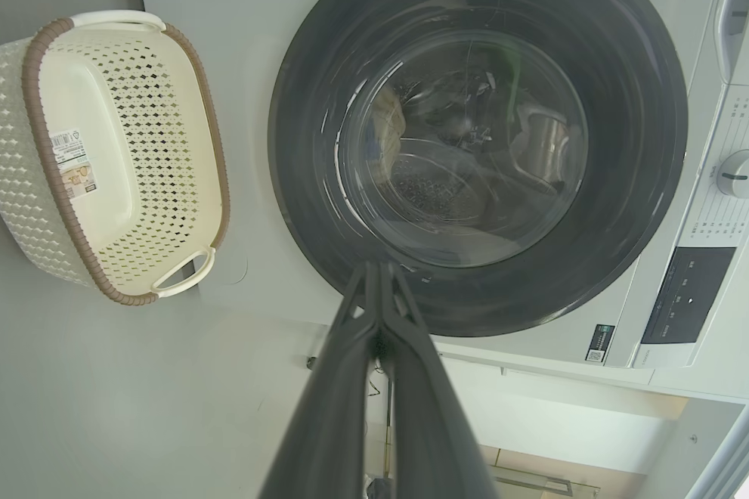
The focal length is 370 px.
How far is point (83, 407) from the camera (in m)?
0.472
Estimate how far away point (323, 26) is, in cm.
41.2
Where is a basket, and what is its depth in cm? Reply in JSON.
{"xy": [85, 97], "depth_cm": 43.7}
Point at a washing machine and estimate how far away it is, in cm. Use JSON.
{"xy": [508, 116], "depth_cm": 45.9}
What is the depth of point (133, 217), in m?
0.511
